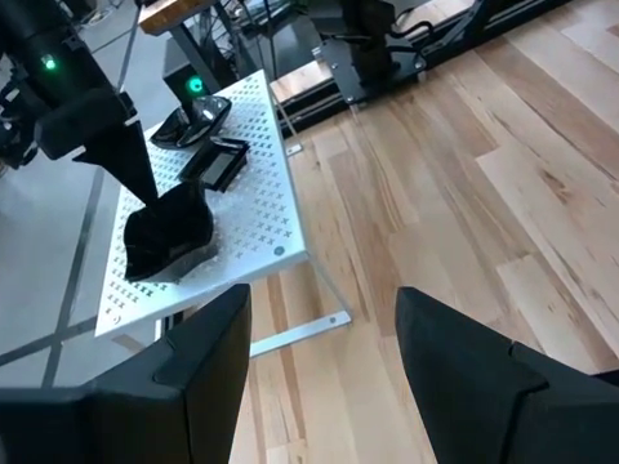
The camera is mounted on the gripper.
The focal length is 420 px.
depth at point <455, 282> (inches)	16.7
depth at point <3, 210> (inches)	121.1
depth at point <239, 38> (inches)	100.2
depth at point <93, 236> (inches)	93.6
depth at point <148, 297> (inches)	15.1
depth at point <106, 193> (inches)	102.8
